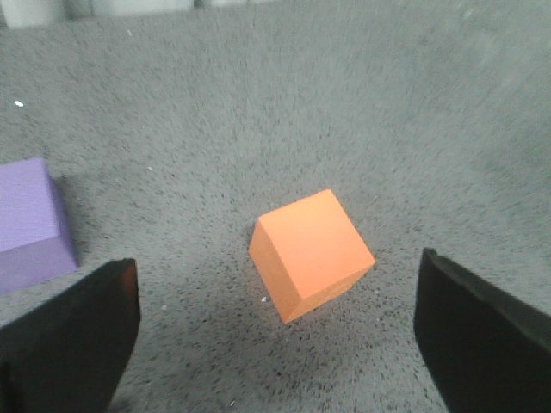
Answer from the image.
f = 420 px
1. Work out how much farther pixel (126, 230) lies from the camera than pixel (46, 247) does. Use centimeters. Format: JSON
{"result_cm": 6.7}
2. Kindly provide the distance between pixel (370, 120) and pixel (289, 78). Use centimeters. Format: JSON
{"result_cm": 9.5}
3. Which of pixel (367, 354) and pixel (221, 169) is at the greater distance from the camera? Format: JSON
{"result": "pixel (221, 169)"}
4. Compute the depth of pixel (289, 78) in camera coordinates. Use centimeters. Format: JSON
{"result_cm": 44.4}
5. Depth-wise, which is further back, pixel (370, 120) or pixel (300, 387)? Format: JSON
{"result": "pixel (370, 120)"}
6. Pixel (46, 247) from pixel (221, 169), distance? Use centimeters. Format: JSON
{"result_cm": 15.3}
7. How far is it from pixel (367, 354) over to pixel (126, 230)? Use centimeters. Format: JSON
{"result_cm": 20.1}
